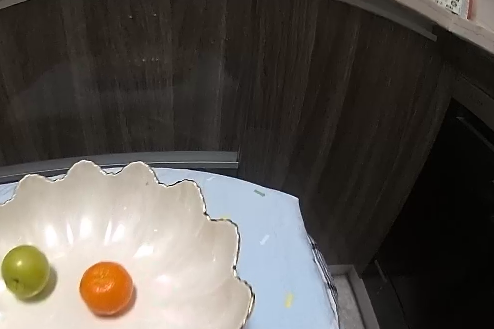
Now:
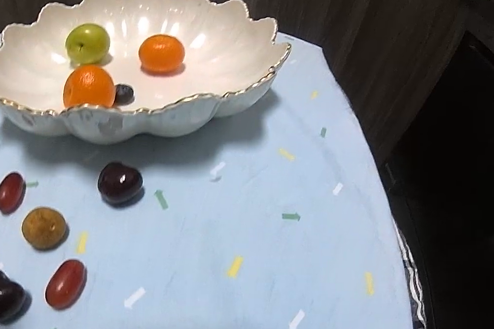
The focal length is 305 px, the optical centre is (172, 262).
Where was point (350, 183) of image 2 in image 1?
out of view
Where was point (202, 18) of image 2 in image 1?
[152, 210]
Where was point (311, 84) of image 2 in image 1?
[285, 282]
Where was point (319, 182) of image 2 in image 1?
out of view
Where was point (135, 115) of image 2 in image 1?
out of view
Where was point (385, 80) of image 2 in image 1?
[368, 176]
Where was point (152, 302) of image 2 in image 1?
out of view
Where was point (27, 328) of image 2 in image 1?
out of view
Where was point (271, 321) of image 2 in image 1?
out of view
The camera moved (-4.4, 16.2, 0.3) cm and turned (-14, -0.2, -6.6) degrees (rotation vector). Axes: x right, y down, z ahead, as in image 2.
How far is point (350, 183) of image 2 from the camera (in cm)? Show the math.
In image 1: out of view, so can't triangulate
Depth: about 21.2 cm
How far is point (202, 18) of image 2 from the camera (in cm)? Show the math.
In image 1: (152, 210)
Lens distortion: too large to triangulate
Depth: about 27.0 cm
